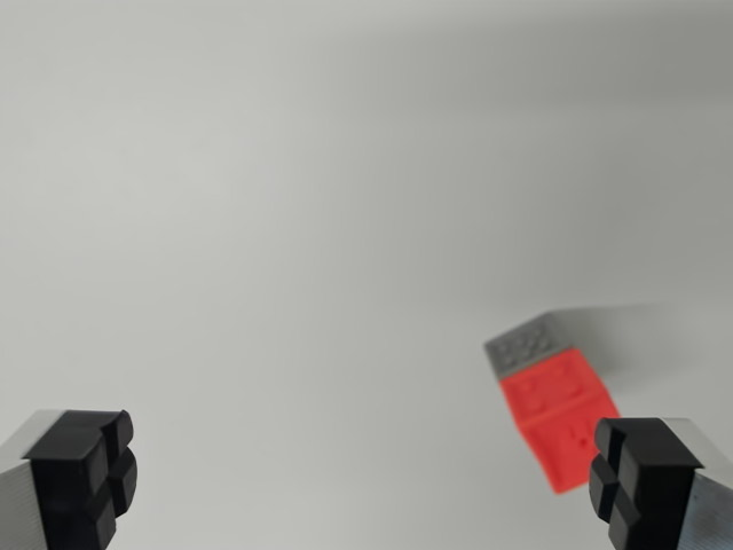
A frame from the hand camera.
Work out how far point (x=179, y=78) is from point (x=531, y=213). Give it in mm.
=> 251 millimeters
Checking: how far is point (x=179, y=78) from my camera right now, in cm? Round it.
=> About 38 centimeters from the camera.
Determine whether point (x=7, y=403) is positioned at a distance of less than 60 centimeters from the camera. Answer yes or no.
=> yes
